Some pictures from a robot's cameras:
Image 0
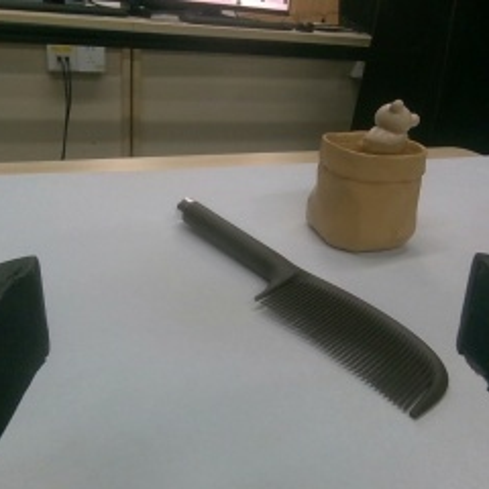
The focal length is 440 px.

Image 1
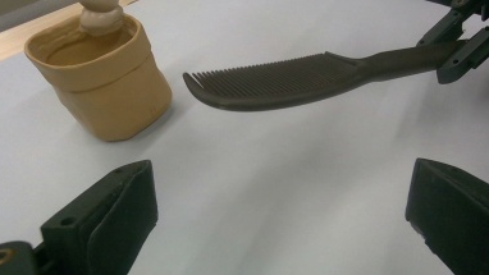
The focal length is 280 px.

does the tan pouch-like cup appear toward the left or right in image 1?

left

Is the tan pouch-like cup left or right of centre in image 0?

right

